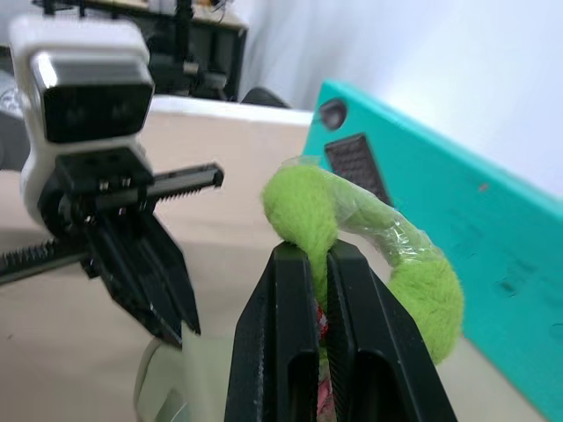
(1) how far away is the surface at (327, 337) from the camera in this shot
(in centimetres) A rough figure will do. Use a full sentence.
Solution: Seen from the camera, the surface at (327, 337) lies at a depth of 8 centimetres.
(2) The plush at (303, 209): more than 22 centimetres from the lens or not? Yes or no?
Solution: no
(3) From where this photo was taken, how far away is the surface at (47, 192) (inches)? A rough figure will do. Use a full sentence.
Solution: The estimated depth of the surface at (47, 192) from the camera is 7 inches.
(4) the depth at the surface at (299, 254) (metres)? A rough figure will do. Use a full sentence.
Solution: The depth of the surface at (299, 254) is 0.08 metres.
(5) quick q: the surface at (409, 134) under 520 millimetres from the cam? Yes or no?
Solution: yes
